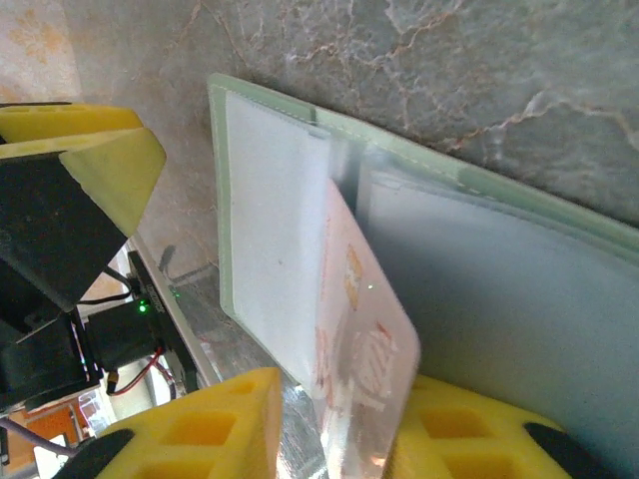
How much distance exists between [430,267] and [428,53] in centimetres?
4.2

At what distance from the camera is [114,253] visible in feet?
0.467

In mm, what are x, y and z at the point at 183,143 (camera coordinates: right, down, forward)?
(-74, -49, 206)

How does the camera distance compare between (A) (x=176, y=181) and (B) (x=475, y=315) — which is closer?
(B) (x=475, y=315)

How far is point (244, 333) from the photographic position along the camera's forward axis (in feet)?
0.670

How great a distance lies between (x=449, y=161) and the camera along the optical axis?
7.3 cm

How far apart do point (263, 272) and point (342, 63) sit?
8.7cm

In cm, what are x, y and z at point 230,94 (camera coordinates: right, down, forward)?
(-3.3, -5.0, 13.7)

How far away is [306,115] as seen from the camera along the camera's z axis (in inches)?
4.19

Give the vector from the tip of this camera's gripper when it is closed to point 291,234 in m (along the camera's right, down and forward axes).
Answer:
(-0.011, -0.036, 0.034)

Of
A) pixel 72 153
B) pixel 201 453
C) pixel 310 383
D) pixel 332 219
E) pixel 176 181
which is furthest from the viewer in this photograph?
pixel 176 181

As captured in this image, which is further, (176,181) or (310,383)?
(176,181)

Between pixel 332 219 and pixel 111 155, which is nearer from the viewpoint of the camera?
pixel 332 219

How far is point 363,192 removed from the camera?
0.094m

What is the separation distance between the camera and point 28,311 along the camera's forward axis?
0.458ft

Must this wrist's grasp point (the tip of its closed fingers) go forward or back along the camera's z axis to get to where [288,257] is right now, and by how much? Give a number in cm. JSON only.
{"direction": "forward", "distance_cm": 4.1}

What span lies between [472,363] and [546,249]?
30 mm

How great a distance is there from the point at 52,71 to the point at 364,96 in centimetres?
58.3

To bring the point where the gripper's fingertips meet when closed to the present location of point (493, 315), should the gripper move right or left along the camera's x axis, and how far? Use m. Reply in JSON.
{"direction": "right", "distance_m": 0.032}

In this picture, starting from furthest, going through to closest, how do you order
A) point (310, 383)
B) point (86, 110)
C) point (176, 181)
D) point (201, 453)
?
1. point (176, 181)
2. point (86, 110)
3. point (310, 383)
4. point (201, 453)

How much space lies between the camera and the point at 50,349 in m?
0.342

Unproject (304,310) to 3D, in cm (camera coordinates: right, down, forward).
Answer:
(-0.7, 2.6, 13.5)

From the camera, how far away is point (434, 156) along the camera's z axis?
7.5cm

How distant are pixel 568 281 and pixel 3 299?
0.553 feet

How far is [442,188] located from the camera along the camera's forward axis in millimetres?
75

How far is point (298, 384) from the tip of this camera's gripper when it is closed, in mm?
71

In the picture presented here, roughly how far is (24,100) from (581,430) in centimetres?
65.2
